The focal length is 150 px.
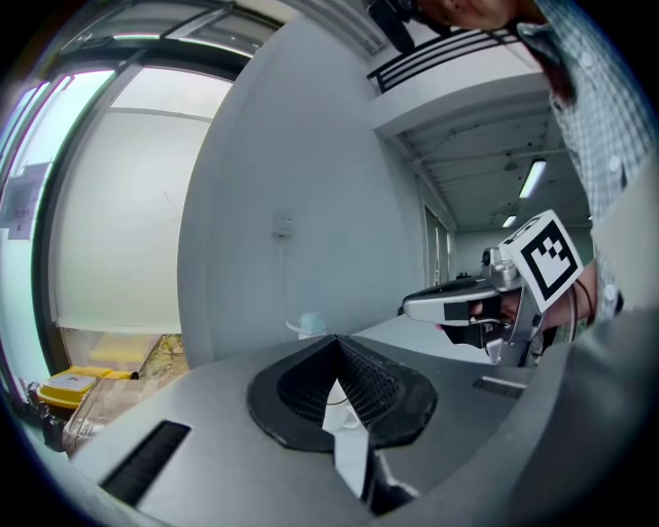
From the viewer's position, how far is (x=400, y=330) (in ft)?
2.348

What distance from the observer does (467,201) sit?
2.741 m

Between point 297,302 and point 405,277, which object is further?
point 405,277

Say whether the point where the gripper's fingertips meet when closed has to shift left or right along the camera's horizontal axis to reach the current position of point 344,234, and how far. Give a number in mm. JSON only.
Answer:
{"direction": "right", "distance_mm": 60}

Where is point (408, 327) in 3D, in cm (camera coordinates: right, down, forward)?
(40.5, 35.2, 74.2)

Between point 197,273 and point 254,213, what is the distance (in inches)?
11.55

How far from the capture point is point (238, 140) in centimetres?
47.9

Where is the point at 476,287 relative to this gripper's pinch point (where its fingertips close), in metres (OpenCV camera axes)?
(0.143, -0.026, 0.017)

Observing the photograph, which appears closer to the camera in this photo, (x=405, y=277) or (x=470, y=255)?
(x=405, y=277)

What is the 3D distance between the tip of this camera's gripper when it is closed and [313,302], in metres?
0.608

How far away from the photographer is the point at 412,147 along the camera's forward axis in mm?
1621

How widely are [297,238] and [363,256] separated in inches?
18.37

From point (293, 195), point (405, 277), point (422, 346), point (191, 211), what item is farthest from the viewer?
point (405, 277)

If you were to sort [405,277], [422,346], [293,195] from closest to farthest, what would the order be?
[422,346], [293,195], [405,277]

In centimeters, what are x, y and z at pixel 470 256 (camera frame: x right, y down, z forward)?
(422.8, -15.5, 384.7)

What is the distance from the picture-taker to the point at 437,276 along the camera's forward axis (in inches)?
118.21

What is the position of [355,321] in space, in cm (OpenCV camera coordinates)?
(13.9, 35.2, 87.3)

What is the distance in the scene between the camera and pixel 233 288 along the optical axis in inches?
19.02

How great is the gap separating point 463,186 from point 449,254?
2.264m

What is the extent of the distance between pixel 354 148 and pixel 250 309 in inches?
46.46

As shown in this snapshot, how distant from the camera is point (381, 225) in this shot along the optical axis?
1.130 m

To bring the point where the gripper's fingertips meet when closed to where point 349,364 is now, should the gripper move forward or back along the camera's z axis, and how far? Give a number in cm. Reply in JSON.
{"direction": "back", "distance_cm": 2.2}

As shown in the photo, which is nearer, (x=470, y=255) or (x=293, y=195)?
(x=293, y=195)

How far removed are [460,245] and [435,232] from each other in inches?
79.55

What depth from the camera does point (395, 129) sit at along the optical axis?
3.813ft

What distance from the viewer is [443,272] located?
11.222 feet
